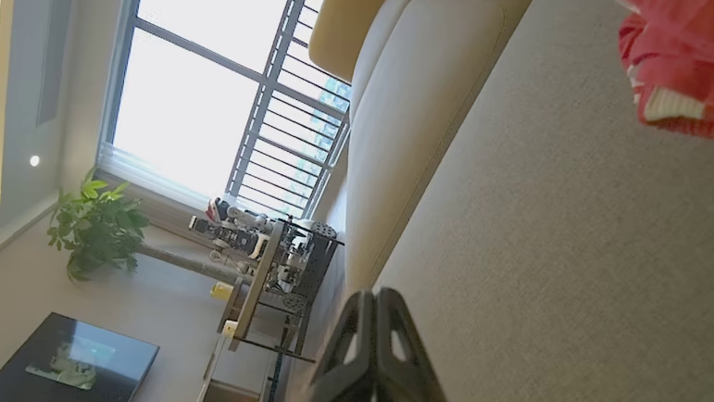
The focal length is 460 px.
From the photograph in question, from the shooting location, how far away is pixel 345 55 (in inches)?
120.80

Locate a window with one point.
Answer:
(210, 80)

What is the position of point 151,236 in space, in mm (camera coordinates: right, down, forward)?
(-1842, 324, 4124)

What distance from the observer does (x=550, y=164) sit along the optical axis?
255 millimetres

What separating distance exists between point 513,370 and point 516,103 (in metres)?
0.206

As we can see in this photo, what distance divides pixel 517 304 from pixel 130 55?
4697 millimetres

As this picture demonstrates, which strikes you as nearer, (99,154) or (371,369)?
(371,369)

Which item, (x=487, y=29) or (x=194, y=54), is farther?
(x=194, y=54)

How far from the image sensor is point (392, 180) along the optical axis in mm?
763

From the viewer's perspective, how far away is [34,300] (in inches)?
124.30

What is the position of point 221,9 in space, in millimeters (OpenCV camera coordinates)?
(-1127, -1583, 4071)

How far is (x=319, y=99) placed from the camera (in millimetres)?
4328

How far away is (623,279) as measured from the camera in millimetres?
176

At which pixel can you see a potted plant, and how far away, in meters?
(94, 232), 3.554 meters

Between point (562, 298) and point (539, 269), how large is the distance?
2.5 cm

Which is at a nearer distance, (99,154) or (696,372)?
(696,372)

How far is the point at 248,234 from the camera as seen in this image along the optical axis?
3.333m

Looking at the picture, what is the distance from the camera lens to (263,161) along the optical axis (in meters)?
4.572

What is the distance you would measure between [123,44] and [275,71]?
1.272m
